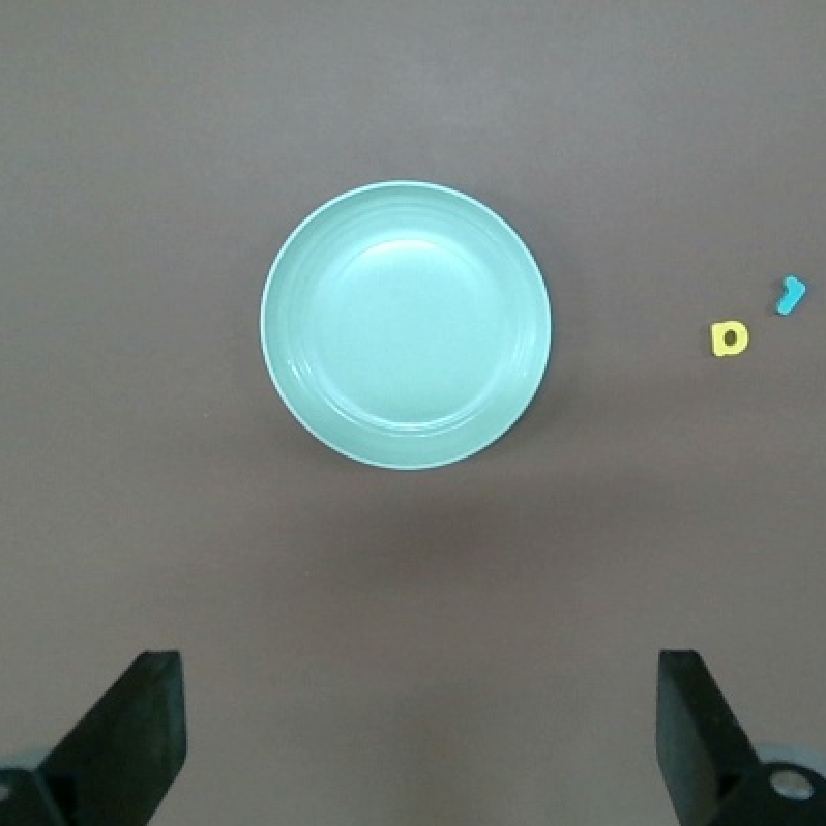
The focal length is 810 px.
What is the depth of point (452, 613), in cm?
60.9
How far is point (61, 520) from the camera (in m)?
0.60
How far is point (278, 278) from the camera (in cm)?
54.5
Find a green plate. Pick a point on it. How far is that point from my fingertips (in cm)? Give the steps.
Where the fingertips would meet: pixel (423, 668), depth ≈ 16.4 cm
Green plate: pixel (406, 309), depth ≈ 56.3 cm
Forward = object depth − fingertip depth = 56.3 − 16.4 = 39.9 cm
Right of the fingertips ≈ -3.7 cm
Down from the fingertips ≈ -10.1 cm
Straight-line distance = √(forward² + right² + down²) = √(39.9² + (-3.7)² + (-10.1)²) = 41.3 cm
